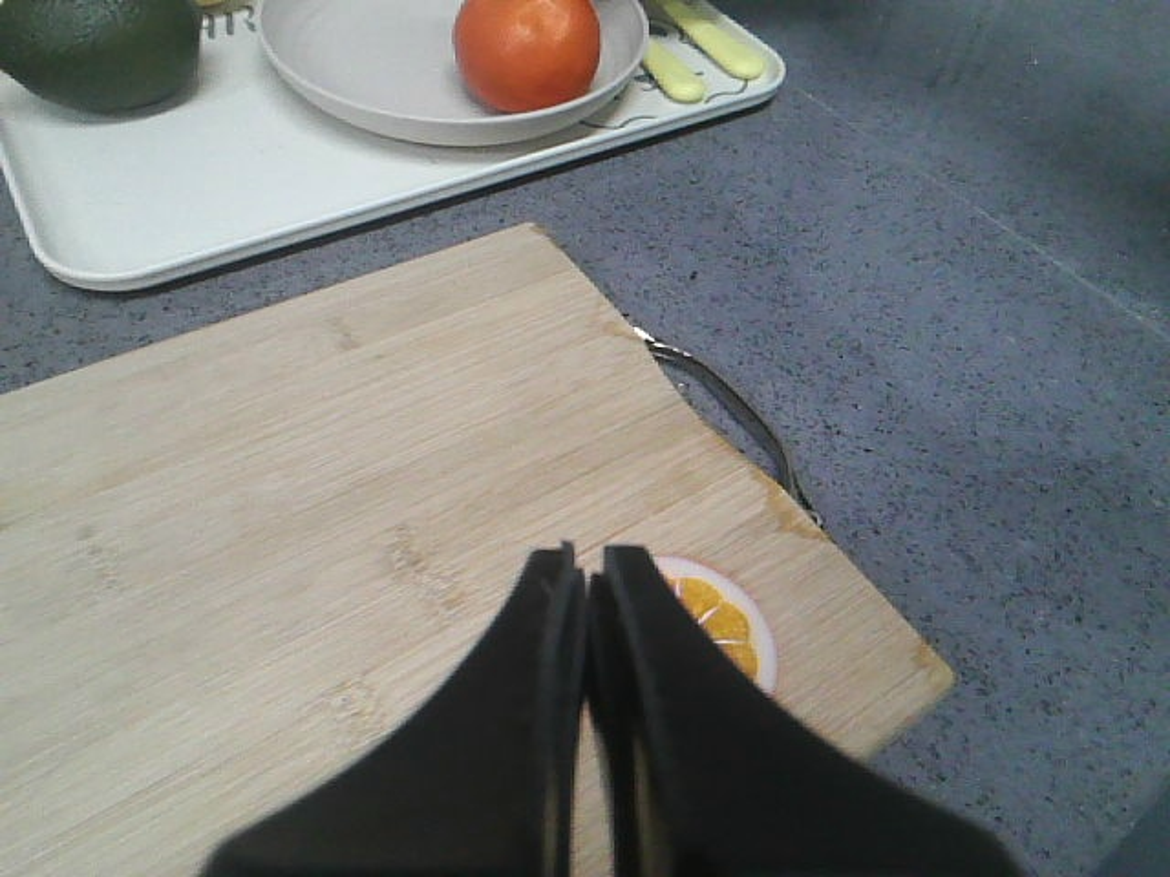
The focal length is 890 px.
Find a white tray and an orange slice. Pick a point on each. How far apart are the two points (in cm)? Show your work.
White tray: at (242, 172), depth ≈ 40.6 cm
Orange slice: at (713, 598), depth ≈ 26.5 cm
Difference in the image plane ≈ 25.1 cm
Depth difference = 40.6 - 26.5 = 14.1 cm
Straight-line distance = √(difference in the image plane² + depth difference²) = √(25.1² + 14.1²) = 28.8 cm
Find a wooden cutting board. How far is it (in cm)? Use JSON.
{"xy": [269, 512], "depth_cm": 27.8}
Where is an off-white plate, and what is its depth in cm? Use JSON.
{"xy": [372, 63], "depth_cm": 47.6}
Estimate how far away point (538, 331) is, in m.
0.338
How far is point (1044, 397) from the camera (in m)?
0.358
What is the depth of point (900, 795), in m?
0.066
